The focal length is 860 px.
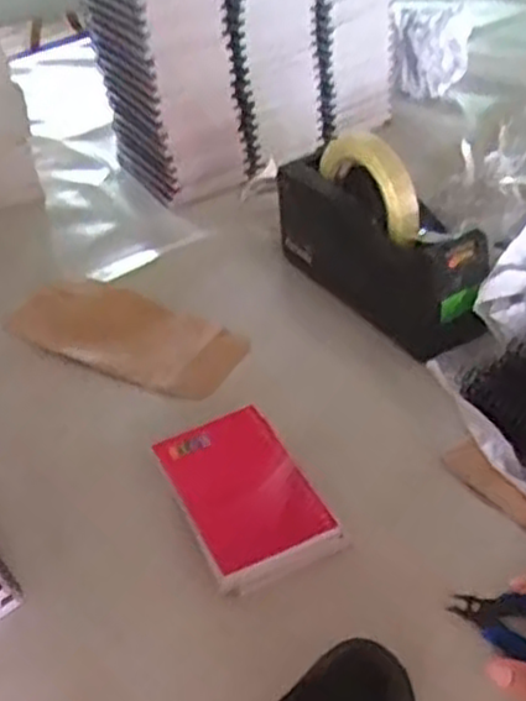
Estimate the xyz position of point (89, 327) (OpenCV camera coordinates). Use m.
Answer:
(-0.141, -0.018, 0.717)

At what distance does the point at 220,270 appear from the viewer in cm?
78.6

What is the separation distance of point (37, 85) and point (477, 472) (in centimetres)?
84.5

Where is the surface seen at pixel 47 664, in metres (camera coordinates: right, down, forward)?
(-0.124, 0.180, 0.482)

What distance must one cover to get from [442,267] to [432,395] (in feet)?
0.310

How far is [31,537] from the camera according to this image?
0.559m

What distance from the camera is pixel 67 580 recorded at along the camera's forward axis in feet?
1.734

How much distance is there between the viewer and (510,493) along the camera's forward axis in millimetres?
547

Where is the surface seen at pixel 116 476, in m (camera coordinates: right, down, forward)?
(-0.098, 0.086, 0.579)

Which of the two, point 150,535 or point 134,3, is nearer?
point 150,535

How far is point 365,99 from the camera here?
92.7 cm

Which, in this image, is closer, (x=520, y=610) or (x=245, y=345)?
(x=520, y=610)

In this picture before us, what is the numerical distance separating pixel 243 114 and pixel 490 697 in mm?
601

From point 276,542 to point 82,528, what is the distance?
13.0cm

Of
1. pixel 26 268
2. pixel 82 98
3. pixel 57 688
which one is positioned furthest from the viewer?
pixel 82 98

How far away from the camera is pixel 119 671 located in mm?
475

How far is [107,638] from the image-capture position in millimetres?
491

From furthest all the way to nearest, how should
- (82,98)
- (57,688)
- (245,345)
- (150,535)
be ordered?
(82,98), (245,345), (150,535), (57,688)

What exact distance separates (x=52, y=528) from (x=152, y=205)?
1.347ft

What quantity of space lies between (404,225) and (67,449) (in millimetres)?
303

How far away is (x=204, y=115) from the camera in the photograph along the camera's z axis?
0.839 metres

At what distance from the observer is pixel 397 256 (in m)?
0.670

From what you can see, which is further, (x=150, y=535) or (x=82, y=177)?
(x=82, y=177)
